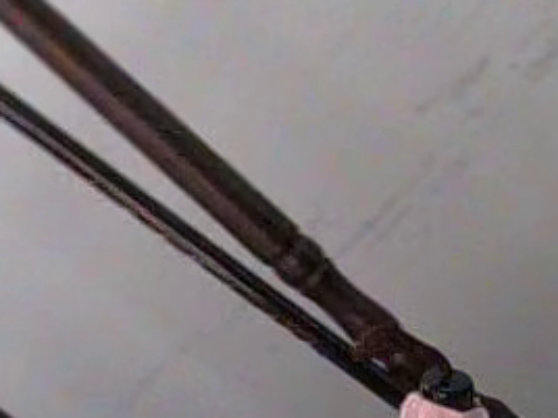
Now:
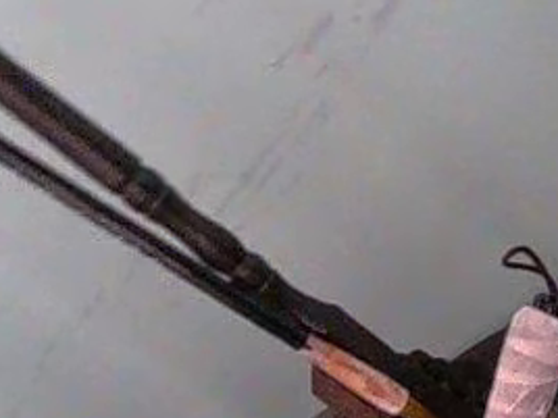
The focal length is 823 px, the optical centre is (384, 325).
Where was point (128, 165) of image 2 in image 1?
[284, 234]
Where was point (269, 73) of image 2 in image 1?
[410, 117]
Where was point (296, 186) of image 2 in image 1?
[425, 236]
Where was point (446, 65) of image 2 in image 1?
out of view
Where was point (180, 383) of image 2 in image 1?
out of view
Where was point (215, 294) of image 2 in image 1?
[370, 384]
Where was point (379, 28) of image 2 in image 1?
[538, 76]
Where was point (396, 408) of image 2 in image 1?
out of view
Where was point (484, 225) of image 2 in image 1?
out of view
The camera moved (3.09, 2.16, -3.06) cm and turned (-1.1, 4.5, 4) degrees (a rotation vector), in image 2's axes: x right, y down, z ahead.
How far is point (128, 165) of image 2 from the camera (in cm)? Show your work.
In image 1: (284, 234)
Lens distortion: small
Without the rotation = (284, 234) rotated by (1.1, -4.5, -4) degrees = (211, 226)
Parallax in x = 211 - 128 = 83 px
Pixels from centre = 211 - 384 = -173 px
Depth = (focal length * move right - pixels from centre * move ahead) / parallax = (823 * 3.09 - (-173) * (-3.06)) / 83 = (2543.07 - 529.38) / 83 = 2013.69 / 83 = 24.3 cm
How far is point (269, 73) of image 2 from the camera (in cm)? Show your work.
In image 1: (410, 117)
Lens distortion: small
Without the rotation = (410, 117) rotated by (1.1, -4.5, -4) degrees = (330, 101)
Parallax in x = 330 - 269 = 61 px
Pixels from centre = 330 - 384 = -54 px
Depth = (focal length * move right - pixels from centre * move ahead) / parallax = (823 * 3.09 - (-54) * (-3.06)) / 61 = (2543.07 - 165.24) / 61 = 2377.83 / 61 = 39.0 cm
